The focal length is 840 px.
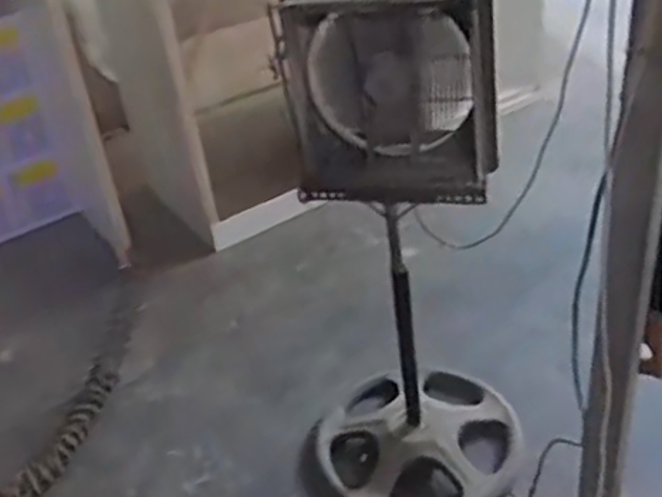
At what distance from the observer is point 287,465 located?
75.81 inches

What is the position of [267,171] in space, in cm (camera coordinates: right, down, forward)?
(-18.2, -22.4, 243.9)

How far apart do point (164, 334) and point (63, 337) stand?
0.917ft

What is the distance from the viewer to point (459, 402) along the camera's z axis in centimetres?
207.2

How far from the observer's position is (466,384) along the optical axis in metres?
2.051

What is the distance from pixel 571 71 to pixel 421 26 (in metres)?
0.420

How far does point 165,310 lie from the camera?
8.103ft

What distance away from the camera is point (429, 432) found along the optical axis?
190.8 centimetres

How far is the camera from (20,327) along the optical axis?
238.9 cm

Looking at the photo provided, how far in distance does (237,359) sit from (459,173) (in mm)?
1237

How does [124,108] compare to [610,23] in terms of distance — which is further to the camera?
[124,108]

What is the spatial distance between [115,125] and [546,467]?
5.963 ft

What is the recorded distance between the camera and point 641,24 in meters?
1.042

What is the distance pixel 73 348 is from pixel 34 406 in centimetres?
19.5

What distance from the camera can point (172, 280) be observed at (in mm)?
2466

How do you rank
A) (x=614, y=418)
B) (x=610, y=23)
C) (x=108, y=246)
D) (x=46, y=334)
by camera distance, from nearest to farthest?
(x=610, y=23), (x=614, y=418), (x=46, y=334), (x=108, y=246)

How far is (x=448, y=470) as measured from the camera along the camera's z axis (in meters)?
1.842

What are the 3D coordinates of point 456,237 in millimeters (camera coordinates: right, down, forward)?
(238, -20, 1586)

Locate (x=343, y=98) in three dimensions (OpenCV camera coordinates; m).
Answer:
(0.023, -0.288, 1.618)

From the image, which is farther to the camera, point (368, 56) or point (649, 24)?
point (368, 56)

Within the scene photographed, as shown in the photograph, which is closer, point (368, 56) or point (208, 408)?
point (368, 56)

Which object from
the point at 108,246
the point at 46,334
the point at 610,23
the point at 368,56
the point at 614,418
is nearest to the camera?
the point at 610,23

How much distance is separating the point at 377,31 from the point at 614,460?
84.9cm
